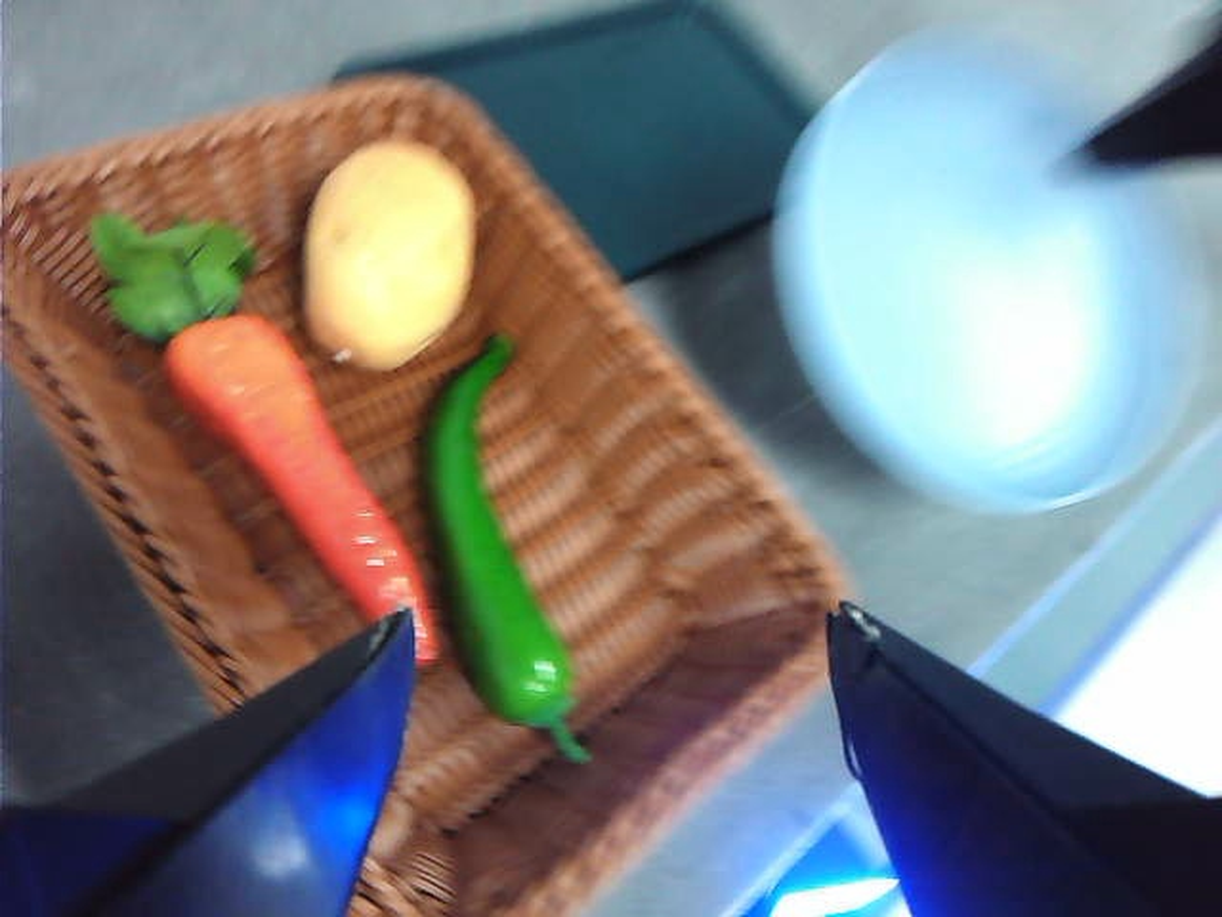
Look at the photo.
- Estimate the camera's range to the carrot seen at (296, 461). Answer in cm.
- Approximately 29.1 centimetres.
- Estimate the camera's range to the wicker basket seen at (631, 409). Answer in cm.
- Approximately 34.3 centimetres.
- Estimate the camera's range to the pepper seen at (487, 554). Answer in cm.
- Approximately 29.9 centimetres.
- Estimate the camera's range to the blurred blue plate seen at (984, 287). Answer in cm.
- Approximately 38.8 centimetres.
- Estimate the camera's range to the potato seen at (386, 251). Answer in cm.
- Approximately 31.0 centimetres.
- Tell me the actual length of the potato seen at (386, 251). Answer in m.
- 0.092 metres, roughly.
